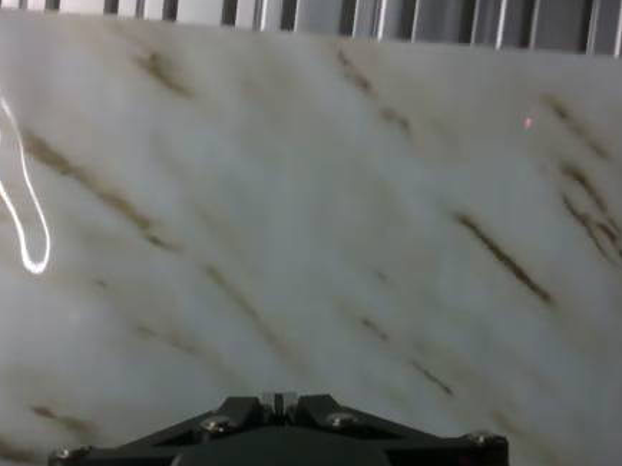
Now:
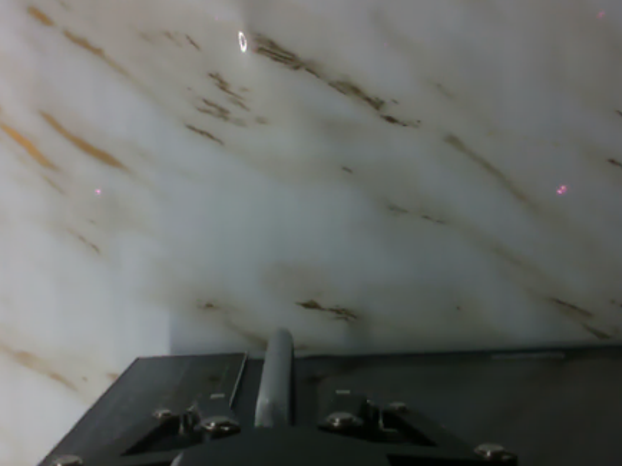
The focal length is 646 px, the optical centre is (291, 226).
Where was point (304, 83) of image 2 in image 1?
[71, 190]
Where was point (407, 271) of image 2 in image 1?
[147, 394]
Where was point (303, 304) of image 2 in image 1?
[35, 409]
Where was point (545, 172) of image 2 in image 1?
[298, 319]
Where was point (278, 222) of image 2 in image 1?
[24, 323]
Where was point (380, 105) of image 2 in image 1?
[146, 224]
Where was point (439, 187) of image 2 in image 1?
[191, 315]
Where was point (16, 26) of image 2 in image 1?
out of view
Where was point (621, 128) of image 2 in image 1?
[378, 289]
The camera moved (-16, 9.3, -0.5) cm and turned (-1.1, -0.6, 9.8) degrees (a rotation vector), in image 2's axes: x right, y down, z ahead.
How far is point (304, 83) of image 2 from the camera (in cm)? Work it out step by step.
In image 1: (71, 190)
Lens distortion: small
With the camera's turn undone = (71, 190) rotated by (1.1, 0.6, -9.8) degrees = (74, 215)
Disparity in x = 74 - 304 = -230 px
Pixels from centre = 74 - 291 = -217 px
Depth = (focal length * move right - pixels from centre * move ahead) / disparity = (646 * (-16) - (-217) * (-0.5)) / (-230) = (-10336 - 108.5) / (-230) = -10444.5 / (-230) = 45.4 cm
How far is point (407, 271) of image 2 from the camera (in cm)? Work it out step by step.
In image 1: (147, 394)
Lens distortion: small
With the camera's turn undone = (147, 394) rotated by (1.1, 0.6, -9.8) degrees = (184, 402)
Disparity in x = 184 - 407 = -223 px
Pixels from centre = 184 - 291 = -107 px
Depth = (focal length * move right - pixels from centre * move ahead) / disparity = (646 * (-16) - (-107) * (-0.5)) / (-223) = (-10336 - 53.5) / (-223) = -10389.5 / (-223) = 46.6 cm
